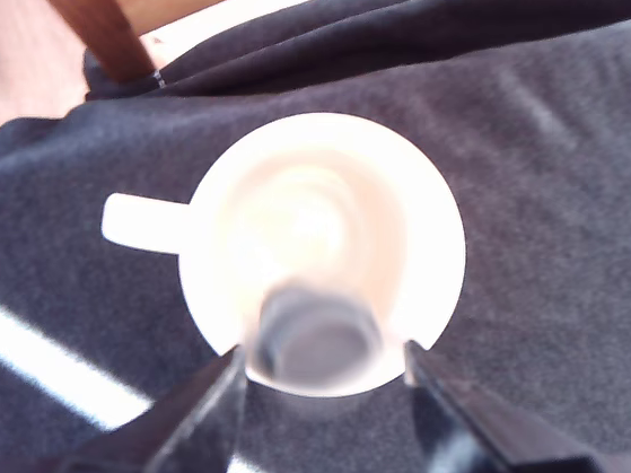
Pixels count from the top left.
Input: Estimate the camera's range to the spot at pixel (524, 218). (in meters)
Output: 0.243
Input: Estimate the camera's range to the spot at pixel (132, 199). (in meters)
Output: 0.216
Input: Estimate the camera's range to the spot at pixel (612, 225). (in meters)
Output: 0.250
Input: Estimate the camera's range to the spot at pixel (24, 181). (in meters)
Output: 0.213
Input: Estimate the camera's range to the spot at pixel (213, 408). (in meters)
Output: 0.102
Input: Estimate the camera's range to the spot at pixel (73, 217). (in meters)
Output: 0.217
